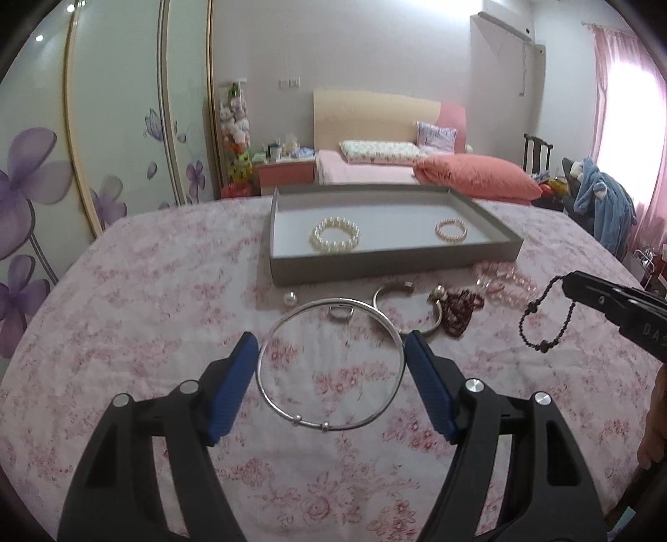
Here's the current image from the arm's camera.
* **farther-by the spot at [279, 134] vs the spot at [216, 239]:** 1655 mm.
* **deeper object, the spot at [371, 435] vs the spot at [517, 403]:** The spot at [371, 435].
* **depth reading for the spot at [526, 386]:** 152 mm.
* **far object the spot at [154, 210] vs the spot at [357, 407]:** The spot at [154, 210].
